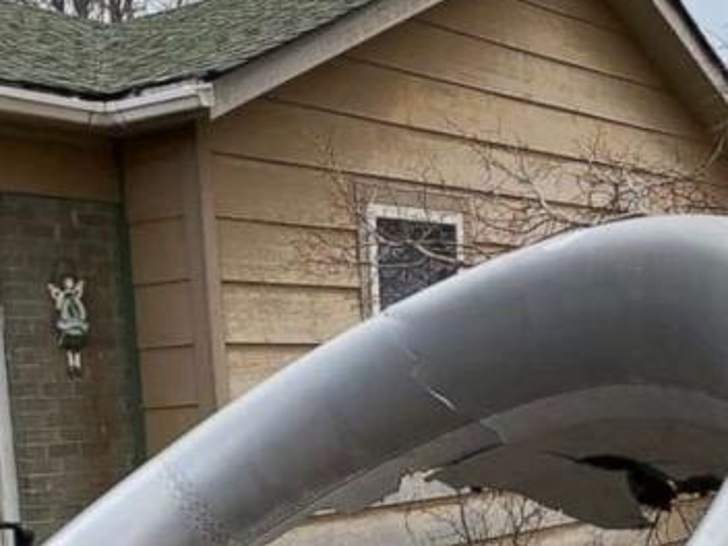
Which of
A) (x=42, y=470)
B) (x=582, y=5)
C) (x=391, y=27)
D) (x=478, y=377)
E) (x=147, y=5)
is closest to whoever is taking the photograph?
(x=478, y=377)

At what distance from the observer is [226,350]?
14.4ft

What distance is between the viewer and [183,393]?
4.44 meters

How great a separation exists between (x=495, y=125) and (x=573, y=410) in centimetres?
409

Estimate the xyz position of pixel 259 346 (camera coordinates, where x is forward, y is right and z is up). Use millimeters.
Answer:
(4577, -473, -332)

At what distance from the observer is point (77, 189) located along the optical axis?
4.45 metres

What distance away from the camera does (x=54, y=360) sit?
4.33m

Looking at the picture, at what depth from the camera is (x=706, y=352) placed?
1534mm

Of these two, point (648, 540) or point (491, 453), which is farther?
point (648, 540)

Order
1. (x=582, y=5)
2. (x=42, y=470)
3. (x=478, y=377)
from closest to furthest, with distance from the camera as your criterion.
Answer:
(x=478, y=377), (x=42, y=470), (x=582, y=5)

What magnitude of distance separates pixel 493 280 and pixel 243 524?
2.08ft

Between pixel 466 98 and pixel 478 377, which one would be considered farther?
pixel 466 98

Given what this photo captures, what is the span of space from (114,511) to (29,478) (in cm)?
267

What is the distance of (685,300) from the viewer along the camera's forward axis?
1559 millimetres

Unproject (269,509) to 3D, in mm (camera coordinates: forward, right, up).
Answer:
(1864, -174, -438)

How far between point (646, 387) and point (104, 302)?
320 centimetres

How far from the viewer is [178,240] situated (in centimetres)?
445

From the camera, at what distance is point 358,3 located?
4814 mm

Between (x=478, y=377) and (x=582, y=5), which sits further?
(x=582, y=5)

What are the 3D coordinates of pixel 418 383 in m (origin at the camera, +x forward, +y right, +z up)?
(1.89, 0.10, -0.21)

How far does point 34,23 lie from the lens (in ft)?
18.8

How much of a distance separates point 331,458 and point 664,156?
5614 millimetres

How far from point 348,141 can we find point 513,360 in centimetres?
336
